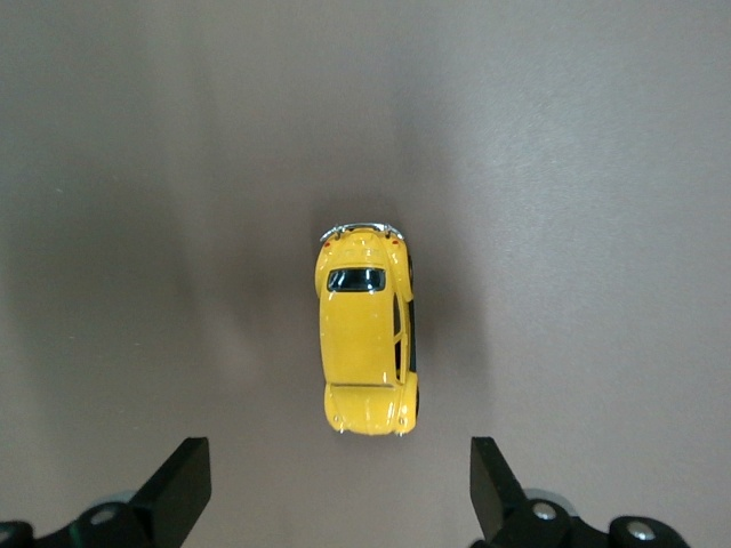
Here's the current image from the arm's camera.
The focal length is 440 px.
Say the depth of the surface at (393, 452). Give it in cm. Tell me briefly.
24.6 centimeters from the camera.
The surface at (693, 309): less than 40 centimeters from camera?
yes
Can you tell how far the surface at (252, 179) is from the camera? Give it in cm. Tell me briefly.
Estimated at 22.5 centimeters.
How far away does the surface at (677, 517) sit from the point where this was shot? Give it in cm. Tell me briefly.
Close to 22.7 centimeters.
